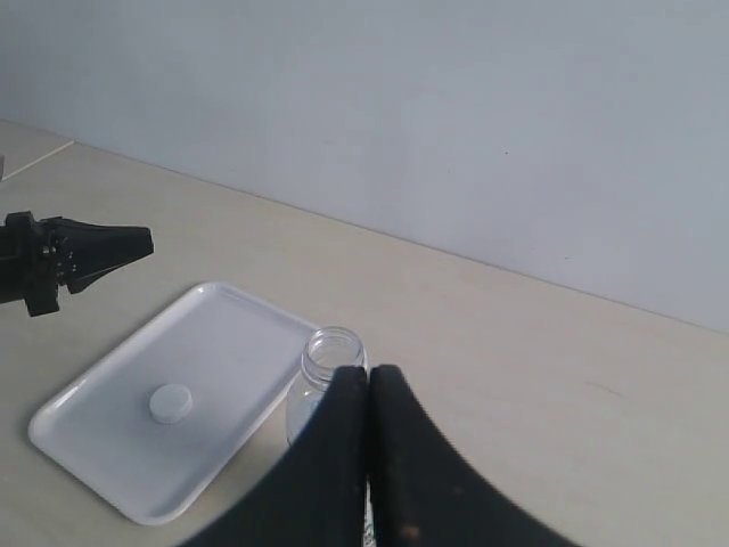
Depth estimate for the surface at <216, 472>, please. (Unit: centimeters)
Approximately 51.2 cm

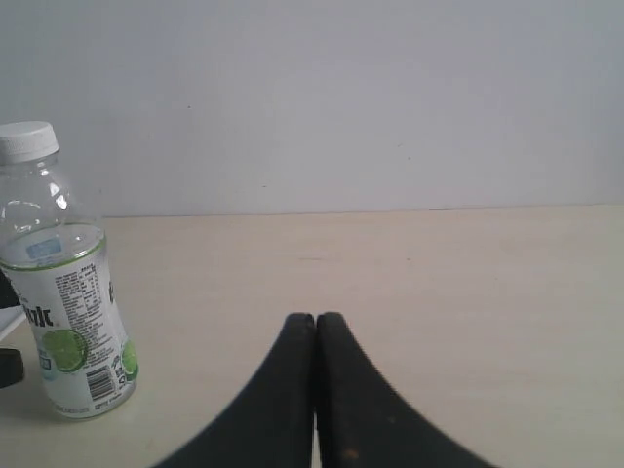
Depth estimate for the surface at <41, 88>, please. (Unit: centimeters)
Approximately 64.8 cm

